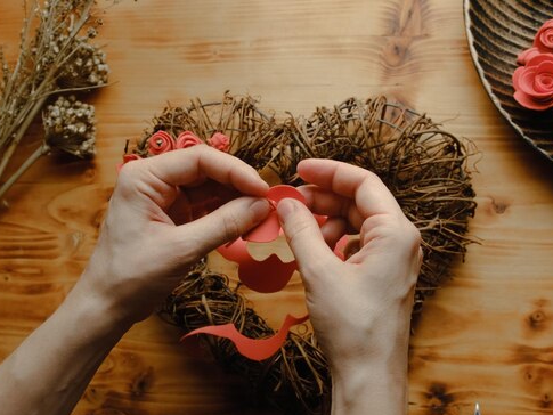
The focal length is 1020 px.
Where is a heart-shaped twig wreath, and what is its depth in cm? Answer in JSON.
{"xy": [277, 156], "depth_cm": 88.3}
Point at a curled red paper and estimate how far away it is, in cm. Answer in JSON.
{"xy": [250, 343], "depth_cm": 78.8}
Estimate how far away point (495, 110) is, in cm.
92.8
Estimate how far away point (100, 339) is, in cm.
76.6
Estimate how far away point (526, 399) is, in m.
0.869
